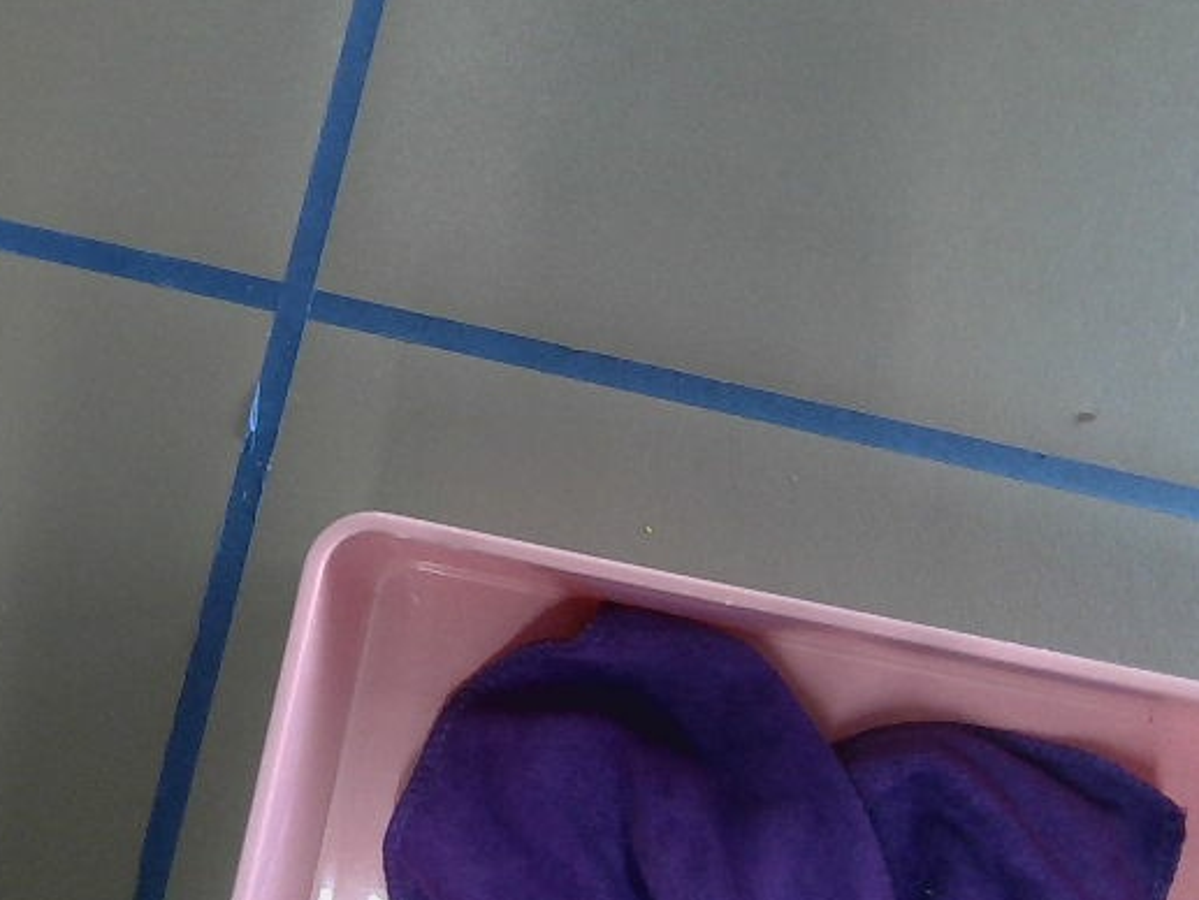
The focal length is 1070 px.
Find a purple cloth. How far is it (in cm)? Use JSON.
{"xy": [631, 840], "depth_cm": 31.5}
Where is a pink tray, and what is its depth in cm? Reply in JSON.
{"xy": [409, 604], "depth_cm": 34.2}
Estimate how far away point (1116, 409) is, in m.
0.36
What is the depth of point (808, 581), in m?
0.35
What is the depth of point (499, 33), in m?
0.36
